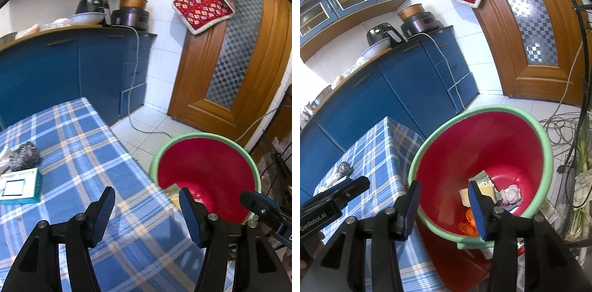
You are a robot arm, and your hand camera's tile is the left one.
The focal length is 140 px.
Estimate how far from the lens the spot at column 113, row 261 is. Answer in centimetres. 10.9 cm
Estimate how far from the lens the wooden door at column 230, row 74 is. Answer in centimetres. 84.8 cm
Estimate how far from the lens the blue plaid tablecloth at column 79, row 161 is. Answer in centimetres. 20.2 cm
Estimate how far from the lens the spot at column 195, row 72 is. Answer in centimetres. 96.1 cm
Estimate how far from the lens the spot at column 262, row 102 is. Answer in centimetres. 81.1 cm
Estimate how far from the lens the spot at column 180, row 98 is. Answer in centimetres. 116.7 cm
